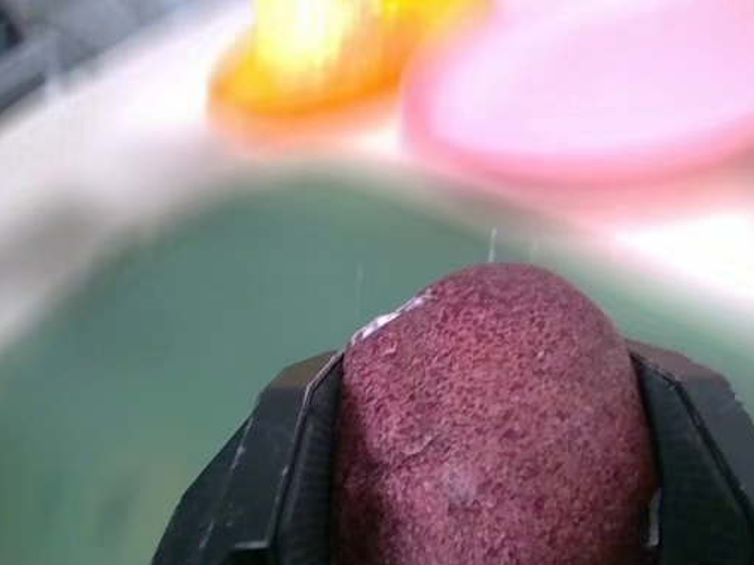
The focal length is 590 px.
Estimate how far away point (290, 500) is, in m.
0.063
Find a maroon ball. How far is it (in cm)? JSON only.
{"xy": [495, 478], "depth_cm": 7.0}
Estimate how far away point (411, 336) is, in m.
0.084
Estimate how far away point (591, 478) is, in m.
0.072
